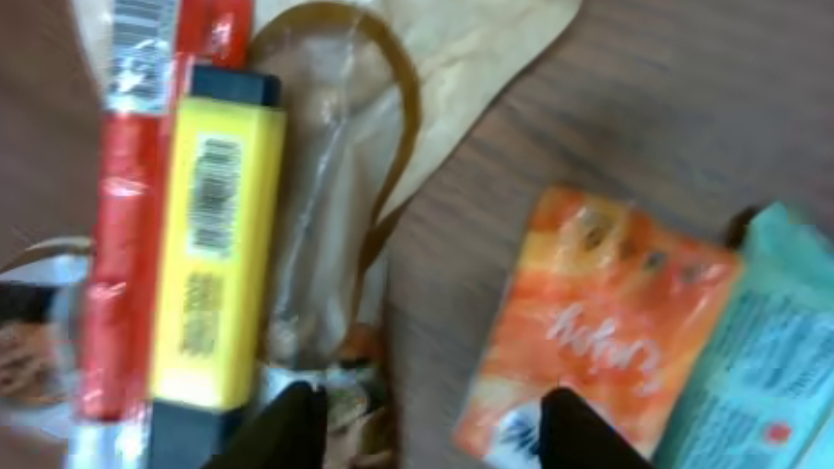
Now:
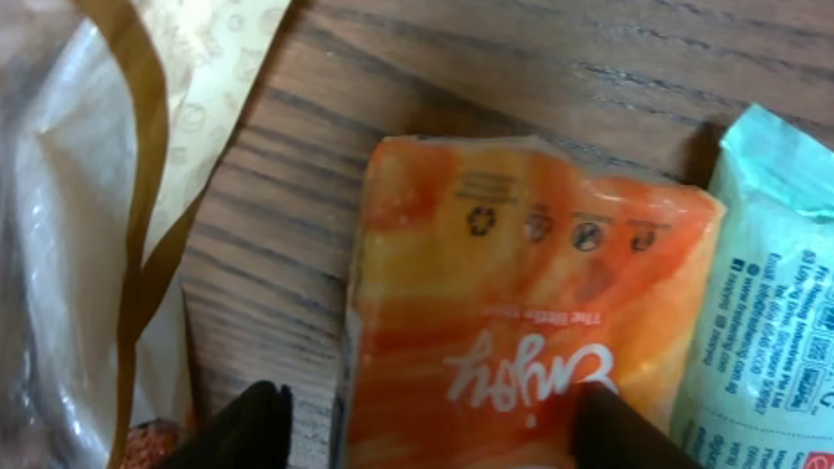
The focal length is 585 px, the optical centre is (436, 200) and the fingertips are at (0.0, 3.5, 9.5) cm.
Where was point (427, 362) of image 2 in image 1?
[540, 311]
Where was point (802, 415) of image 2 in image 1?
[771, 397]
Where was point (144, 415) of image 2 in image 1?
[361, 319]
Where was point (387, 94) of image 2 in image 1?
[542, 153]
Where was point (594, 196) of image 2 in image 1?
[664, 241]
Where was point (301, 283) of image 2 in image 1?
[463, 261]
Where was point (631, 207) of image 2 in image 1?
[686, 253]
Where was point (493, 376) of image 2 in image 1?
[574, 330]
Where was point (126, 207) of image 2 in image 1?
[376, 193]
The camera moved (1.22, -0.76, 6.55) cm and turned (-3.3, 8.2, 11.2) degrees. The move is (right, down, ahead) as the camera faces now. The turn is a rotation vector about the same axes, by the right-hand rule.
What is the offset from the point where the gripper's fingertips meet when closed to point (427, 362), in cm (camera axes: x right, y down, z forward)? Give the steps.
Same point in image 1: (540, 311)
Lens distortion: small
Without the rotation = (540, 311) rotated by (3.3, -8.2, -11.2) degrees = (471, 261)
Disparity in y = 261 - 362 = -101 px
Pixels from centre = 261 - 200 = 61 px
Depth = (focal length × move down - pixels from centre × move ahead) / disparity = (585 × (-0.76) - 61 × 6.55) / (-101) = (-444.6 - 399.55) / (-101) = -844.15 / (-101) = 8.4 cm
Right of the camera = (x - centre x) × depth / focal length = (427 - 436) × 8.4 / 585 = -0.1 cm
Down from the camera = (y - centre y) × depth / focal length = (362 - 200) × 8.4 / 585 = 2.3 cm
From the fingertips = (right, down, depth) - fingertips = (-0.1, 2.3, 8.4) - (0.0, 3.5, 9.5) = (-0.1, -1.2, -1.1) cm
Would the fingertips close on that exact spot? maybe
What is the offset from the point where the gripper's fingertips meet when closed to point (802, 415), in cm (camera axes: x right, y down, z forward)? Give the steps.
Same point in image 1: (771, 397)
Lens distortion: small
Without the rotation = (771, 397) rotated by (3.3, -8.2, -11.2) degrees = (690, 293)
Disparity in y = 293 - 415 = -122 px
Pixels from centre = 293 - 200 = 93 px
Depth = (focal length × move down - pixels from centre × move ahead) / disparity = (585 × (-0.76) - 93 × 6.55) / (-122) = (-444.6 - 609.15) / (-122) = -1053.75 / (-122) = 8.6 cm
Right of the camera = (x - centre x) × depth / focal length = (802 - 436) × 8.6 / 585 = 5.4 cm
Down from the camera = (y - centre y) × depth / focal length = (415 - 200) × 8.6 / 585 = 3.2 cm
From the fingertips = (right, down, depth) - fingertips = (5.4, 3.2, 8.6) - (0.0, 3.5, 9.5) = (5.4, -0.3, -0.9) cm
Would the fingertips close on that exact spot? no
